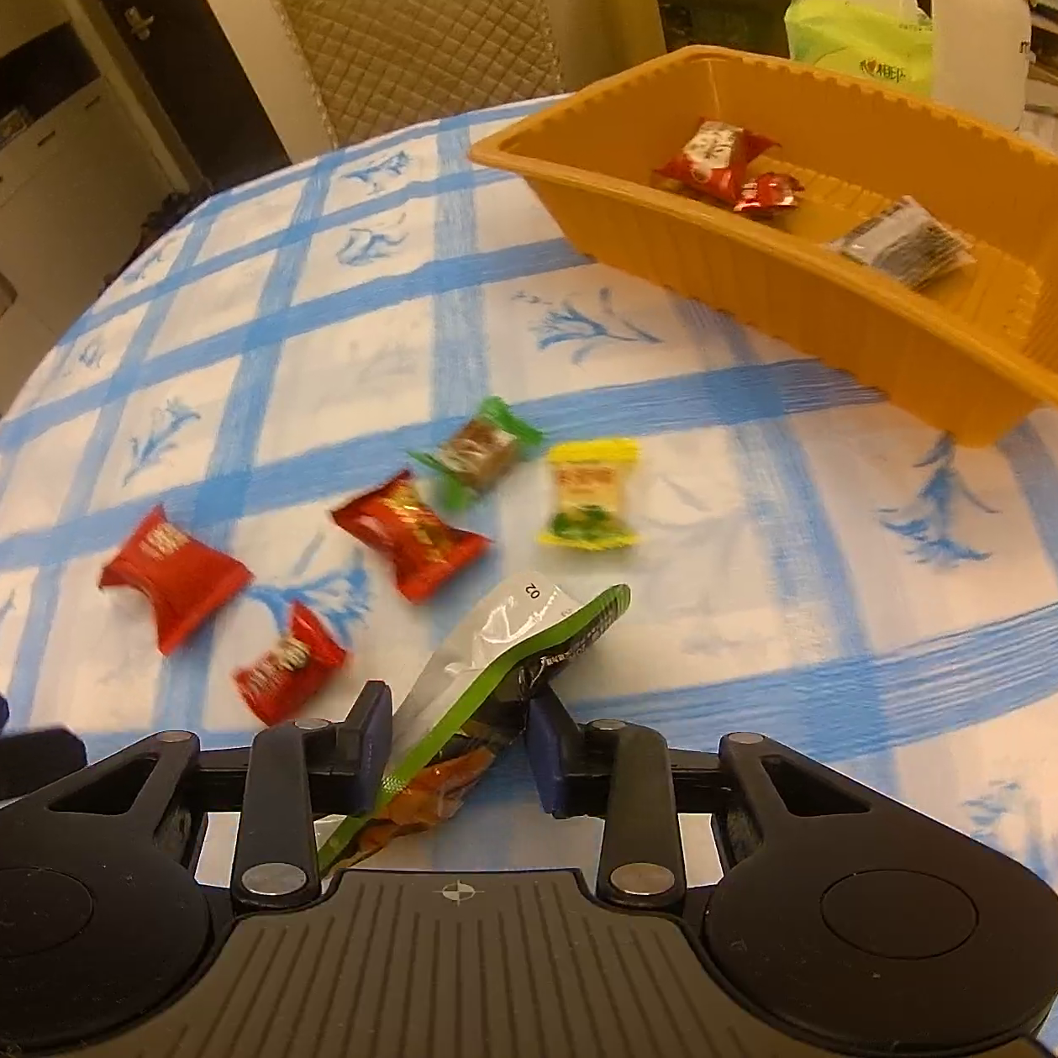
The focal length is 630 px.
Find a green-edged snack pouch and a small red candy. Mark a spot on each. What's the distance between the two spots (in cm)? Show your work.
Green-edged snack pouch: pixel (493, 441), depth ~ 21.9 cm
Small red candy: pixel (292, 672), depth ~ 18.9 cm
Difference in the image plane ~ 9.9 cm
Depth difference = 21.9 - 18.9 = 3.0 cm
Straight-line distance = sqrt(difference in the image plane**2 + depth difference**2) = sqrt(9.9**2 + 3.0**2) = 10.3 cm
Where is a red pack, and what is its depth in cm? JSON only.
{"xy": [186, 577], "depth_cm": 22.5}
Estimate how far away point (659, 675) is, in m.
0.173
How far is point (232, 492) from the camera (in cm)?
26.5
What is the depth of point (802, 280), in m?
0.173
